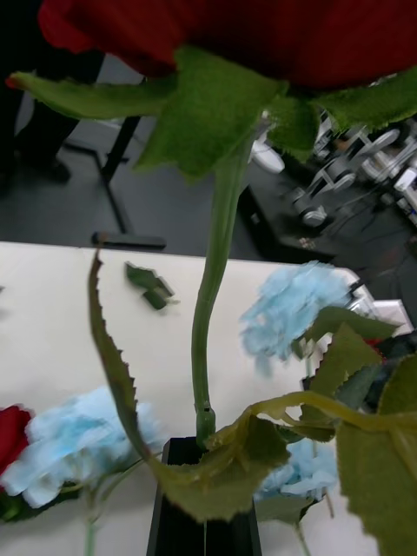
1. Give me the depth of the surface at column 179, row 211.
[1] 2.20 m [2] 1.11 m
[1] 2.20 m
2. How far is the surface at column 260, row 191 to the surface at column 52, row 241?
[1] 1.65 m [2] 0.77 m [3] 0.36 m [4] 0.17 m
[1] 1.65 m
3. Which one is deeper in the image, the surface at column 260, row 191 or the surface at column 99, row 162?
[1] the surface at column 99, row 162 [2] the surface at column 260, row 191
[2] the surface at column 260, row 191
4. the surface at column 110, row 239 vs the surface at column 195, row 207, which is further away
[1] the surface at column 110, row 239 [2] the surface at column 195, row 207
[2] the surface at column 195, row 207
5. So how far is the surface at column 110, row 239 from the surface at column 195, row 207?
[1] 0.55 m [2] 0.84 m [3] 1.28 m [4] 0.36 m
[2] 0.84 m
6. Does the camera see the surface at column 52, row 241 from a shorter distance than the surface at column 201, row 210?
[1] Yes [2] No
[1] Yes
